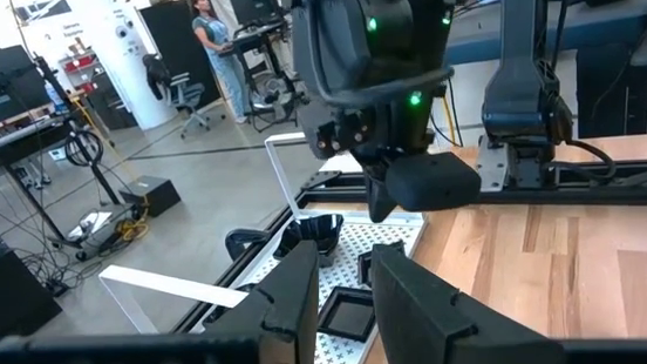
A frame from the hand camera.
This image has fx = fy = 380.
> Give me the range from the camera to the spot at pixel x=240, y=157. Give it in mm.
Depth: 3646 mm.
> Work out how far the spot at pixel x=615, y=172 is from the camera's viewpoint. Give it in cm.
It's 48.5 cm away.
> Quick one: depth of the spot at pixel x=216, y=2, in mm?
The spot at pixel x=216, y=2 sits about 4018 mm away.
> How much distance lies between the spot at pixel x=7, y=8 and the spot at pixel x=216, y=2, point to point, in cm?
Estimated: 221.1 cm.
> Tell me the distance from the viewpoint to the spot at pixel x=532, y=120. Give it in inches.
Depth: 17.3 in.
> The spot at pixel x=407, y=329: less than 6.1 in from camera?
yes
